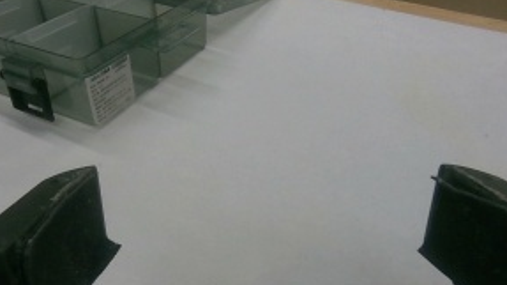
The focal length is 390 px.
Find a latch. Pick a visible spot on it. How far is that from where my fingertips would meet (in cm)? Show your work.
Where the fingertips would meet: at (268, 215), depth ≈ 11.2 cm
Latch: at (23, 77), depth ≈ 19.9 cm
Ahead = object depth − fingertip depth = 19.9 − 11.2 = 8.7 cm
Right of the fingertips ≈ -12.0 cm
Down from the fingertips ≈ -6.7 cm
Total distance = √(ahead² + right² + down²) = √(8.7² + (-12.0)² + (-6.7)²) = 16.3 cm
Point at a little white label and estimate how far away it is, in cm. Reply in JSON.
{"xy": [110, 84], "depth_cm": 21.1}
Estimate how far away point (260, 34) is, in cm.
31.8
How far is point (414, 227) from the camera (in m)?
0.173
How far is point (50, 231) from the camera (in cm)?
7.0
